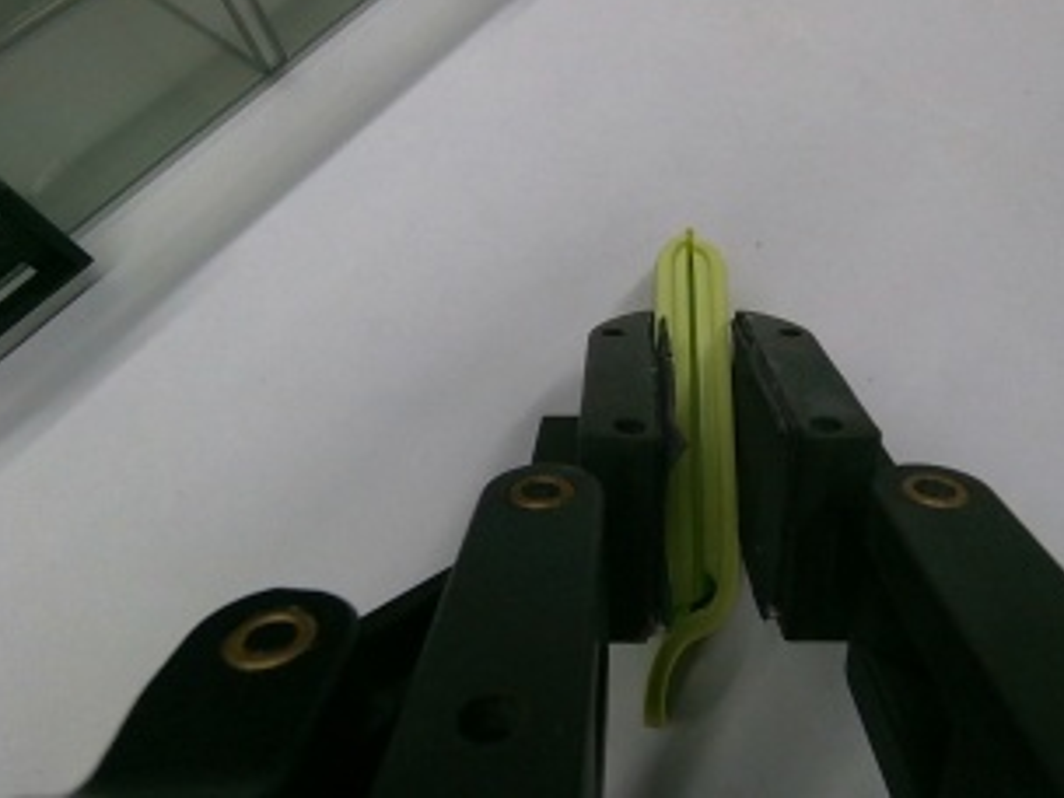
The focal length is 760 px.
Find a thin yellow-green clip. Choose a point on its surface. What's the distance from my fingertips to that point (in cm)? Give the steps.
Where the fingertips would meet: pixel (713, 421), depth ≈ 11.2 cm
Thin yellow-green clip: pixel (701, 554), depth ≈ 9.0 cm
Forward = object depth - fingertip depth = 9.0 - 11.2 = -2.2 cm
Right of the fingertips ≈ -0.3 cm
Down from the fingertips ≈ 1.4 cm
Total distance = √(forward² + right² + down²) = √((-2.2)² + (-0.3)² + 1.4²) = 2.6 cm
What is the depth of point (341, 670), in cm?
5.7
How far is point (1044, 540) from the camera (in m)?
0.104
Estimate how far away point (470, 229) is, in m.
0.125
